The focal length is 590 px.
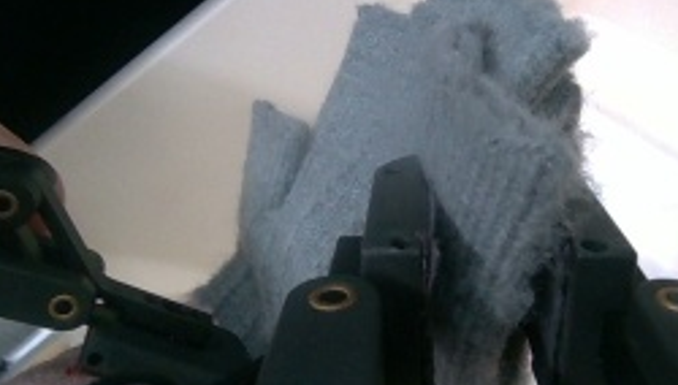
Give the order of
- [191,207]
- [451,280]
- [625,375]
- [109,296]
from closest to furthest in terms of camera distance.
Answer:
[625,375] < [451,280] < [109,296] < [191,207]

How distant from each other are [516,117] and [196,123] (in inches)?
6.52

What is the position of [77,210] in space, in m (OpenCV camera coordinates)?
(-0.095, 0.006, 0.231)

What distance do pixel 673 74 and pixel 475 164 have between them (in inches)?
8.89

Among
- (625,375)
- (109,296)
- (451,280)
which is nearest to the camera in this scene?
(625,375)

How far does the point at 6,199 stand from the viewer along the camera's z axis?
115 mm

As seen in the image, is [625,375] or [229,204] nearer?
[625,375]

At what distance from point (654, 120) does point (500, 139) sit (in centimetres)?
21.0

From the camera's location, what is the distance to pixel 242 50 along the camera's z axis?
227 millimetres

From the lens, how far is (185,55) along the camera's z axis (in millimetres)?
218

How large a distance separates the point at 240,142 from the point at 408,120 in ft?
0.444

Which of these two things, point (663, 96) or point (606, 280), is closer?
point (606, 280)

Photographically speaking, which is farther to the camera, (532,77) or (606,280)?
(532,77)

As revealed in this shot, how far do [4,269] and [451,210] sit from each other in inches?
3.18

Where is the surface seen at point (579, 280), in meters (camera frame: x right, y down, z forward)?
(0.030, 0.011, 0.071)

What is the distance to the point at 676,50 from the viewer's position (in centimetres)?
25.9

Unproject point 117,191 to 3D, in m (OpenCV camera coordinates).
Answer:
(-0.082, -0.001, 0.235)

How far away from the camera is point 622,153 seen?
258 millimetres

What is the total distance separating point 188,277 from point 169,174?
2.27 inches

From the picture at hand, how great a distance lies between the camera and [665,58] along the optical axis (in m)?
0.267

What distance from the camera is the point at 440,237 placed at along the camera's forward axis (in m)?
0.096

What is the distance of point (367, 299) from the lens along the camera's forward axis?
0.071m

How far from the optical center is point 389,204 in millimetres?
90
